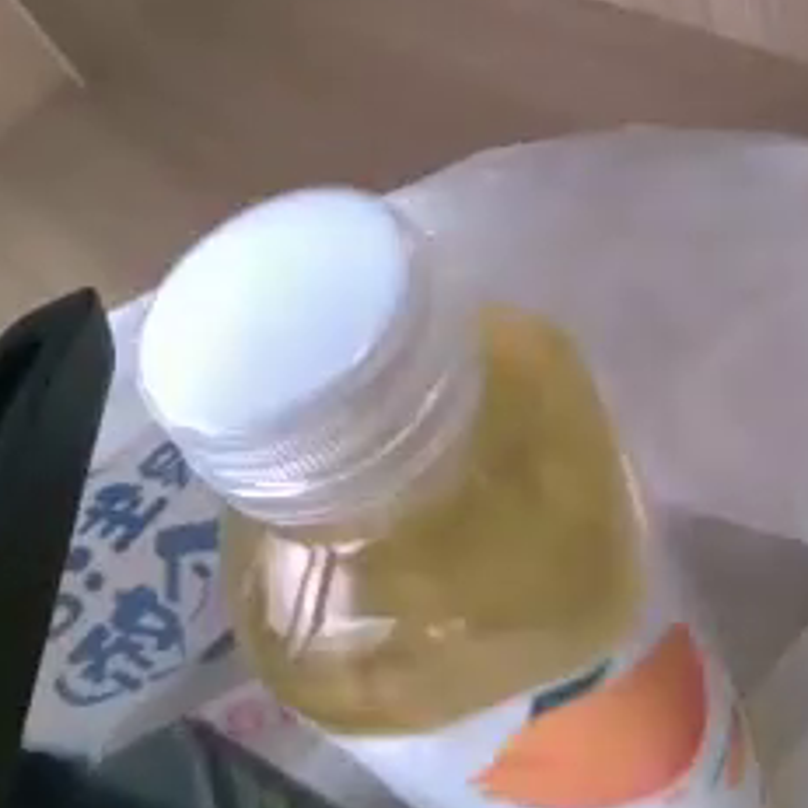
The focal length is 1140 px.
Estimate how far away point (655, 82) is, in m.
0.44
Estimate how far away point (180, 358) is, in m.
0.14
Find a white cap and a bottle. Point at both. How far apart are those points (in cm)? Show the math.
White cap: pixel (306, 337), depth ≈ 13.3 cm
Bottle: pixel (452, 592), depth ≈ 15.1 cm
Offset across the image ≈ 3.7 cm
Depth offset = 15.1 − 13.3 = 1.8 cm
Distance = √(offset across the image² + depth offset²) = √(3.7² + 1.8²) = 4.1 cm
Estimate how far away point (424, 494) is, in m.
0.14
